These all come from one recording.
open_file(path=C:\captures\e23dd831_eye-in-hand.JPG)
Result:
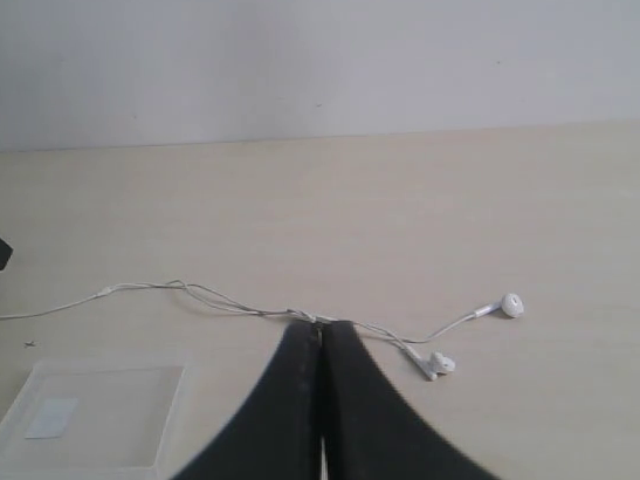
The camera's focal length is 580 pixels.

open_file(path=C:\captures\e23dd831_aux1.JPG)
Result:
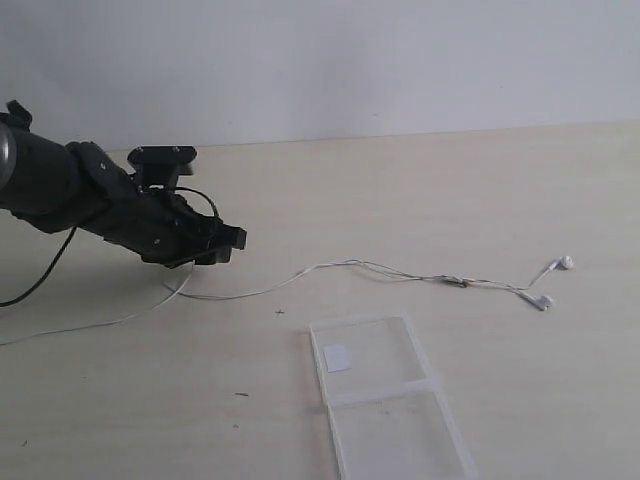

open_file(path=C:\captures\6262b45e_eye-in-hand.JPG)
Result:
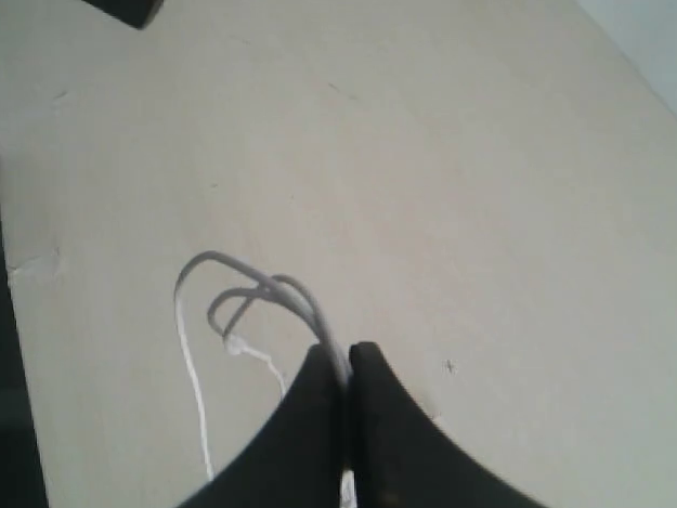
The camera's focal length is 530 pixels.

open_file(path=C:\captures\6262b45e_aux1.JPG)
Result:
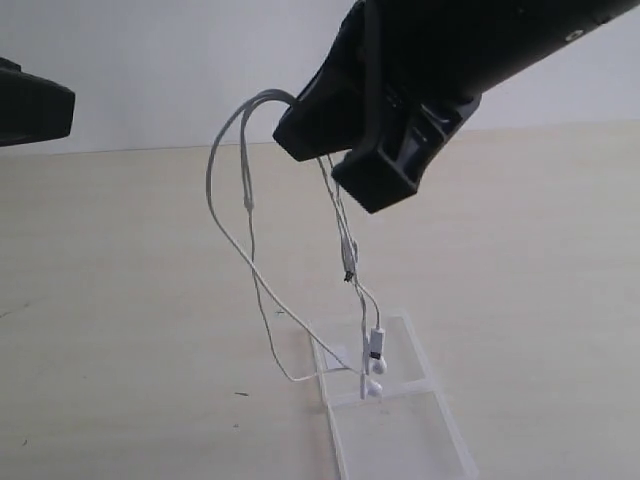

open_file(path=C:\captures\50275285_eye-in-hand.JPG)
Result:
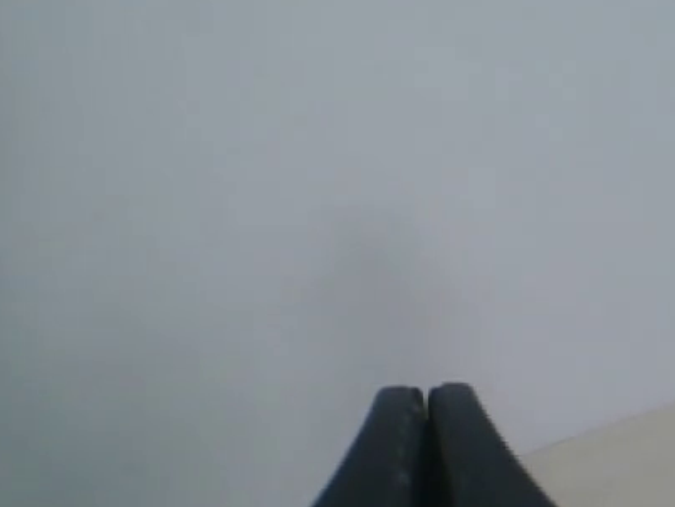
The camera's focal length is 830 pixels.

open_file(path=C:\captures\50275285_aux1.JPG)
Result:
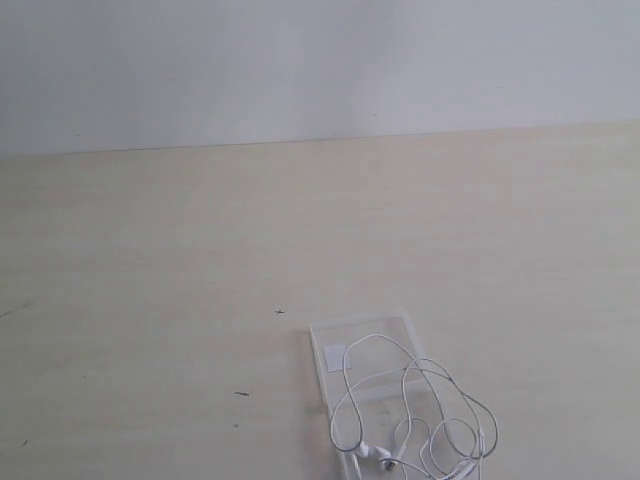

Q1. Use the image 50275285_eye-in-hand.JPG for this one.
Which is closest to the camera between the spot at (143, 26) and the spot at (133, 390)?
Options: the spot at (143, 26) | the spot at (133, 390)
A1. the spot at (143, 26)

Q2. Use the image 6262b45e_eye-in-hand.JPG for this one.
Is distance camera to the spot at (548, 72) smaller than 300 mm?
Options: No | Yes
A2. No

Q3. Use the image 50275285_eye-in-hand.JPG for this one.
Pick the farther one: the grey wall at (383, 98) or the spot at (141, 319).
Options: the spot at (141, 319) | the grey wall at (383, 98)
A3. the spot at (141, 319)

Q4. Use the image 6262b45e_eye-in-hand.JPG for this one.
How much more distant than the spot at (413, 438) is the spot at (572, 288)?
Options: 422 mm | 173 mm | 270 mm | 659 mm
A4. 422 mm

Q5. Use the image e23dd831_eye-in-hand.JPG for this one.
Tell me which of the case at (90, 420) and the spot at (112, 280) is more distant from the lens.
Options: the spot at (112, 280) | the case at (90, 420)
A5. the spot at (112, 280)

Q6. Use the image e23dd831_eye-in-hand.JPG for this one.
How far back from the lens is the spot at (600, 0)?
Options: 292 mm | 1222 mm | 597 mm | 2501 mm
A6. 597 mm

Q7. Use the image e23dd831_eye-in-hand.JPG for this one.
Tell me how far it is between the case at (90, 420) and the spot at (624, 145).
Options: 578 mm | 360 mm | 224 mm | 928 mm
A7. 578 mm

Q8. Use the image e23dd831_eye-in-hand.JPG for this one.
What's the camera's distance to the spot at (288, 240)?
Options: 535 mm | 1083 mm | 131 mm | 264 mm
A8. 535 mm

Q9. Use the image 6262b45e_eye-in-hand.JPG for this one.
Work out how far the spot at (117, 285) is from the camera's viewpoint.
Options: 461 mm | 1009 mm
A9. 461 mm

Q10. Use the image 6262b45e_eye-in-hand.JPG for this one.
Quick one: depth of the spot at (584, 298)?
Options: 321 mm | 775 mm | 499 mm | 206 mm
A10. 499 mm

